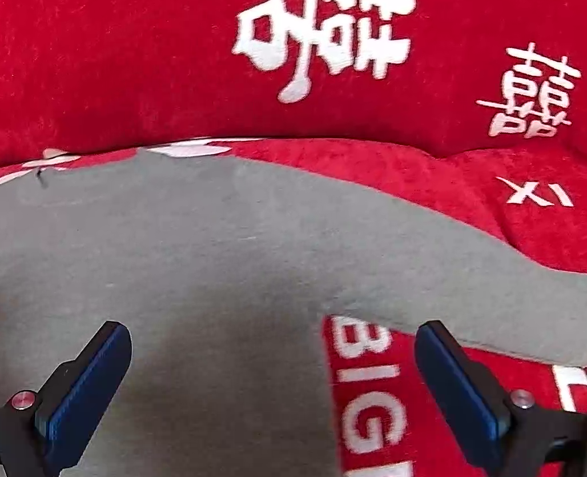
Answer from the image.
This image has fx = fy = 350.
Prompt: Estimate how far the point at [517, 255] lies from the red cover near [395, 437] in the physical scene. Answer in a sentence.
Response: Going straight from the red cover near [395, 437] to the point at [517, 255] covers 20.5 cm.

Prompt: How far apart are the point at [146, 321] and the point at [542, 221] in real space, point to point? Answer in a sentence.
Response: The straight-line distance between the point at [146, 321] and the point at [542, 221] is 40.1 cm.

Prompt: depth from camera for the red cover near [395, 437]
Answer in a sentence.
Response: The distance between the lens and the red cover near [395, 437] is 15.5 cm.

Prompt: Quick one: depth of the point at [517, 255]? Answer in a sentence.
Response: The point at [517, 255] lies at roughly 26.9 cm from the camera.

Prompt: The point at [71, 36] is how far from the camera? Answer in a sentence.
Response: From the viewpoint of this photo, the point at [71, 36] is 27.0 cm away.

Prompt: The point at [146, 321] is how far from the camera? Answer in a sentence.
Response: The depth at the point at [146, 321] is 19.2 cm.

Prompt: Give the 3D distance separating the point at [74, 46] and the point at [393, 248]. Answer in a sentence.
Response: In the real scene, the point at [74, 46] and the point at [393, 248] are separated by 36.8 cm, point to point.

